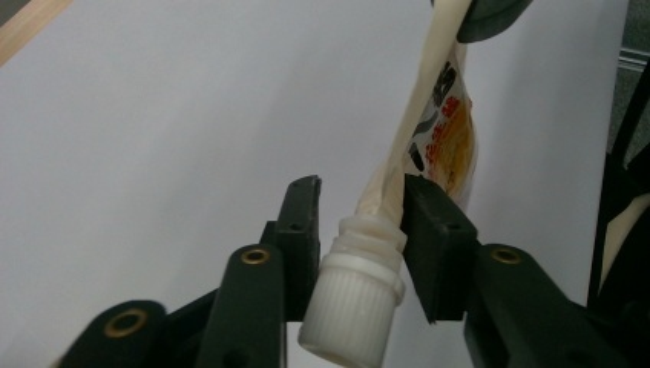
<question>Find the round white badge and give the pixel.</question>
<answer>Not in this picture</answer>
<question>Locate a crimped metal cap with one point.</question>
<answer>Not in this picture</answer>
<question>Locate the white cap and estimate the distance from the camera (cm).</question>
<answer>x=353, y=312, 7 cm</answer>
